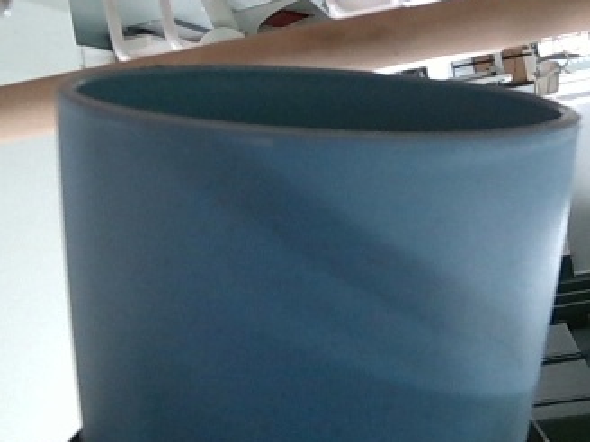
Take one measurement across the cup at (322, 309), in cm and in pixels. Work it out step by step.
Real size ≈ 6.3 cm
Endpoints: (71, 309), (551, 309)
Apparent size = 551 − 71 = 480 px
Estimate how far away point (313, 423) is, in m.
0.079
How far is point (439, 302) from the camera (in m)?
0.079
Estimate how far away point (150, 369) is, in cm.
8.1
